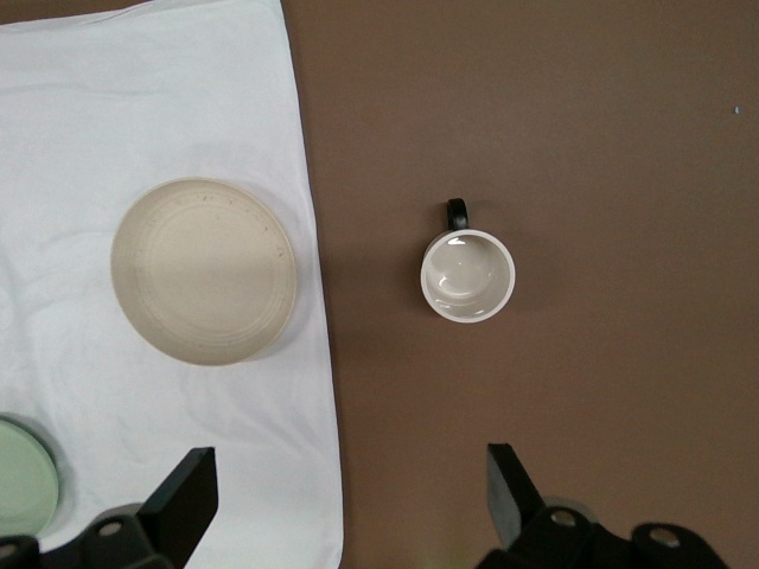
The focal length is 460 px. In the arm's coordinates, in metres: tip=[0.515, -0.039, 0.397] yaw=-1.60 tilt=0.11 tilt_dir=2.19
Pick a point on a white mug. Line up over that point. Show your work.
White mug: at (467, 266)
Spot straight below the gripper: (398, 276)
Gap right in the image ~ 0.083 m
Gap up in the image ~ 0.011 m
Image right, in the arm's axes = (cos(yaw), sin(yaw)) = (cos(-1.60), sin(-1.60)) = (-0.029, -1.000)
Image up, in the arm's axes = (-sin(yaw), cos(yaw)) = (1.000, -0.029)
Move = gap right * image right + gap up * image up = 0.083 * (-0.029, -1.000) + 0.011 * (1.000, -0.029) = (0.009, -0.083) m
Goal = tip + move = (0.515, -0.039) + (0.009, -0.083) = (0.524, -0.122) m
Distance to move = sqrt(0.009**2 + (-0.083)**2) = 0.083 m
Lined up before the move (within 0.02 m)? 0.083 >= 0.02, so no
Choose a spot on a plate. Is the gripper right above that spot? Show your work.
Plate: at (204, 273)
Spot straight below the gripper: (398, 276)
Gap right in the image ~ -0.233 m
Gap up in the image ~ 0.007 m
Image right, in the arm's axes = (cos(yaw), sin(yaw)) = (cos(-1.60), sin(-1.60)) = (-0.029, -1.000)
Image up, in the arm's axes = (-sin(yaw), cos(yaw)) = (1.000, -0.029)
Move = gap right * image right + gap up * image up = -0.233 * (-0.029, -1.000) + 0.007 * (1.000, -0.029) = (0.014, 0.233) m
Goal = tip + move = (0.515, -0.039) + (0.014, 0.233) = (0.529, 0.194) m
Distance to move = sqrt(0.014**2 + 0.233**2) = 0.233 m
Lined up (within 0.02 m)? 0.233 >= 0.02, so no
